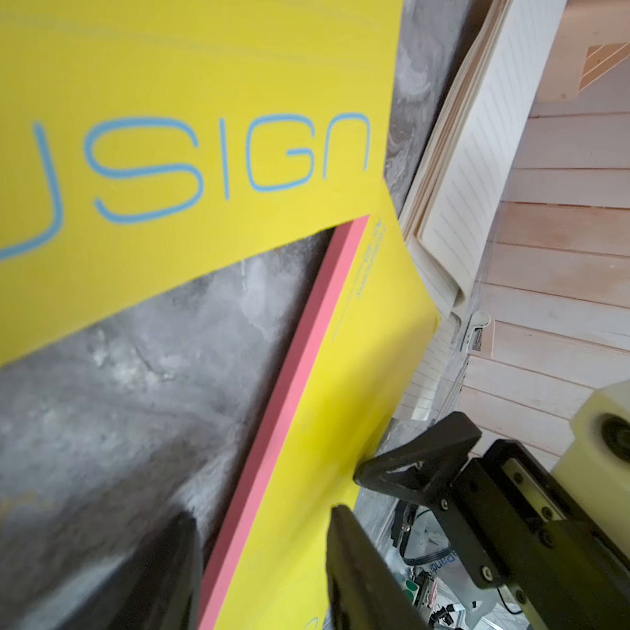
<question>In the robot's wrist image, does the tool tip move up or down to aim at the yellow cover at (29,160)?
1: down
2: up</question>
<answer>2</answer>
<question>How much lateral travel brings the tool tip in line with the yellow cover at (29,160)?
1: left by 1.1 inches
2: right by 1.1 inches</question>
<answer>1</answer>
